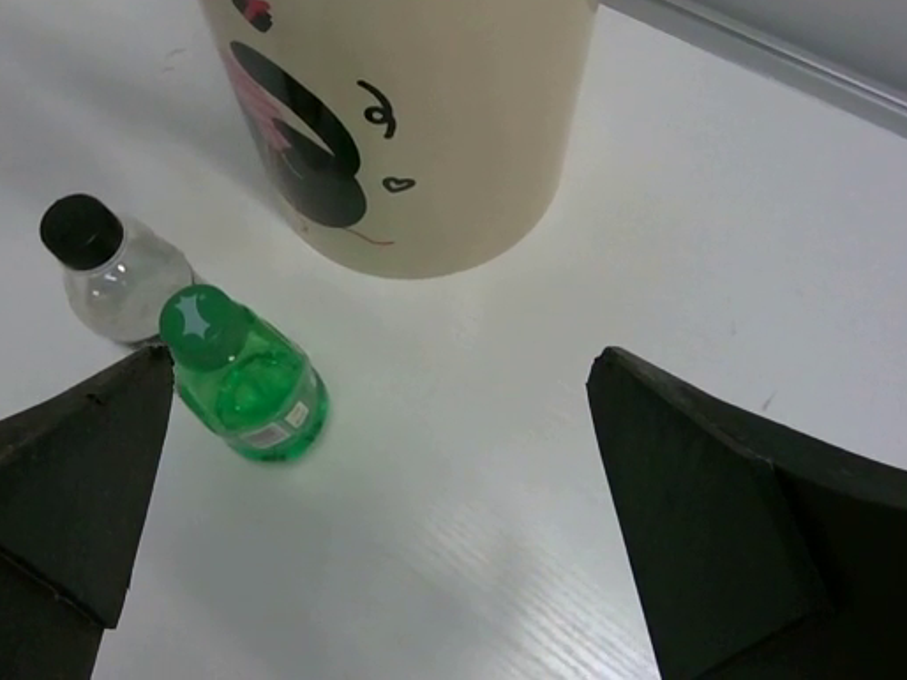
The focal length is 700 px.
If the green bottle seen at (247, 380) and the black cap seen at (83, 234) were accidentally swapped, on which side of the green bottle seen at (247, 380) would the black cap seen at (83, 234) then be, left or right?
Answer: Right
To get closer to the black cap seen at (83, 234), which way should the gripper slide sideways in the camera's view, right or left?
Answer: Left
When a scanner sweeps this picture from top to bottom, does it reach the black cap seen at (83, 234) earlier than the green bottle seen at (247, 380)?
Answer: Yes
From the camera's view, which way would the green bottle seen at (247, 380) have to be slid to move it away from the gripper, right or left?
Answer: Left
